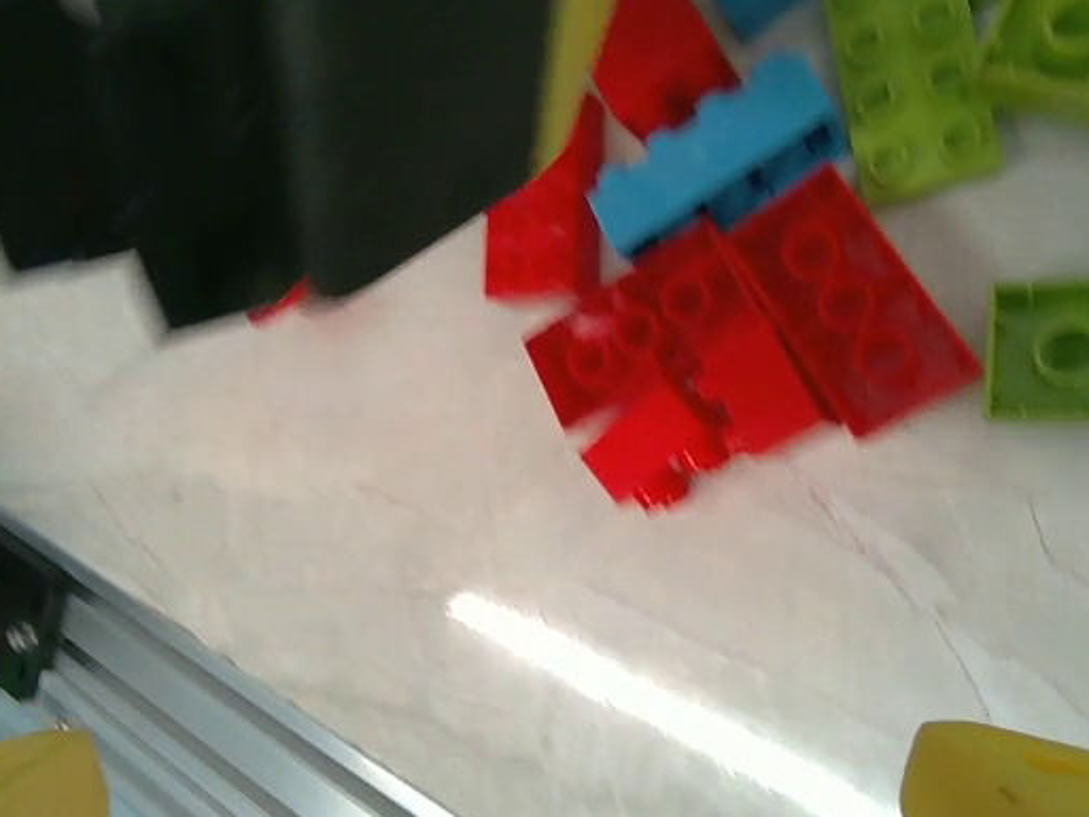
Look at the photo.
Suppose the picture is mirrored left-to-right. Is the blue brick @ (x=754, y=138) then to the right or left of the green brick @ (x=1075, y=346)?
Right

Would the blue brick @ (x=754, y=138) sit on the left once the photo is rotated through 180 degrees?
Yes

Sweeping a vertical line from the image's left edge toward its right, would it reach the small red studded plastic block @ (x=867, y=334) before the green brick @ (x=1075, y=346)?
Yes

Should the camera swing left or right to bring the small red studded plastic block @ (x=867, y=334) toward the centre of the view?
Right

